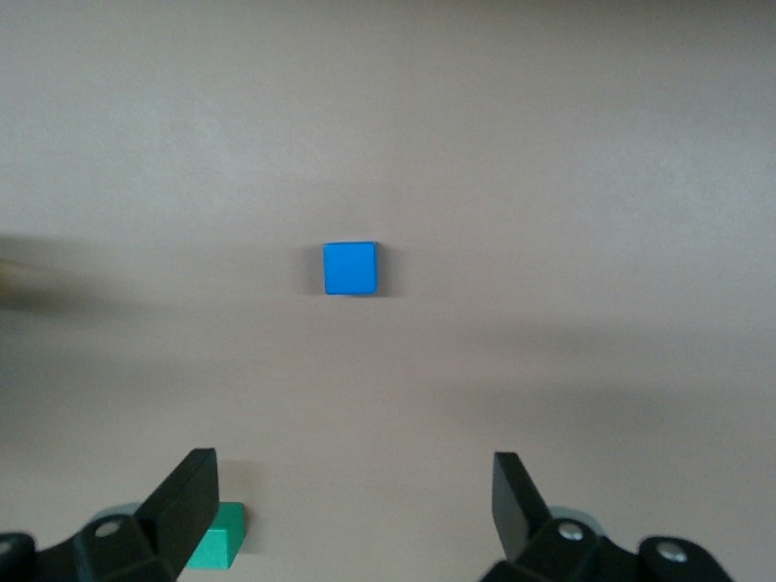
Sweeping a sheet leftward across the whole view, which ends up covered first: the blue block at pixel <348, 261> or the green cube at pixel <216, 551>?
The blue block

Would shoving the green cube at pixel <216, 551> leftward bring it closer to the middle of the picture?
No

